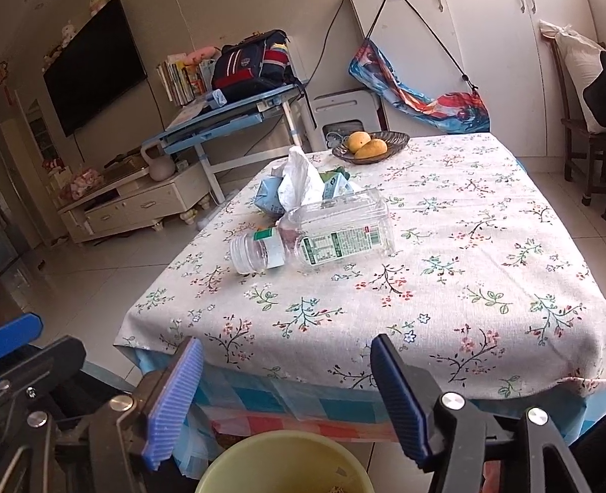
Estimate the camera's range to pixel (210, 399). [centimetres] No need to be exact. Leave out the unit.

36

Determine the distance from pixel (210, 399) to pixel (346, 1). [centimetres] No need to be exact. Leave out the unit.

167

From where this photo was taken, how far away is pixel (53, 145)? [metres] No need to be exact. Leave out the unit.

2.27

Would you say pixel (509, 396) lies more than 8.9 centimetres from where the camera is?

yes

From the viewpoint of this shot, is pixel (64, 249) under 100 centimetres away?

no

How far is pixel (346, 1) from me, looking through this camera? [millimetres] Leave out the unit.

1166

